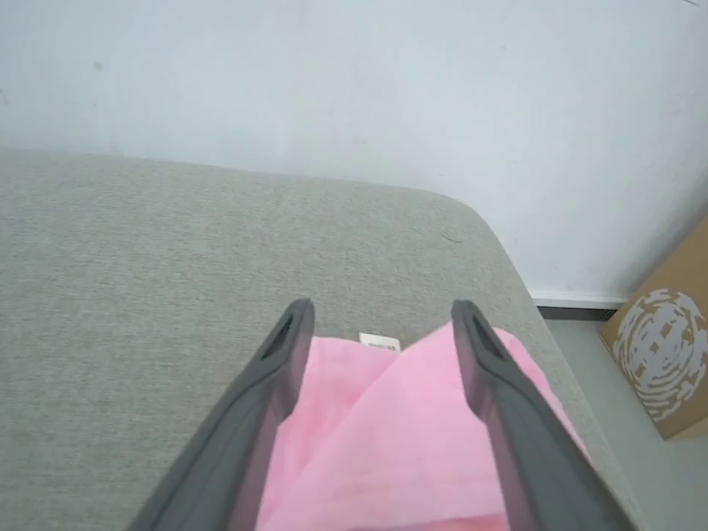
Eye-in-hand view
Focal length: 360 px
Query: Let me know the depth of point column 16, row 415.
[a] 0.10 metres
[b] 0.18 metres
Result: [b]
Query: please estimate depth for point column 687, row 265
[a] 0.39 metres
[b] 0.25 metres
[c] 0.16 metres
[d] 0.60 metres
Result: [d]
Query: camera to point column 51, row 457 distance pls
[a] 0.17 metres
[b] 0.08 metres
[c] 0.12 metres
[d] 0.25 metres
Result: [a]
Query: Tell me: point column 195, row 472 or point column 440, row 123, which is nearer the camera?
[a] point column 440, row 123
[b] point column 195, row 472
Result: [b]
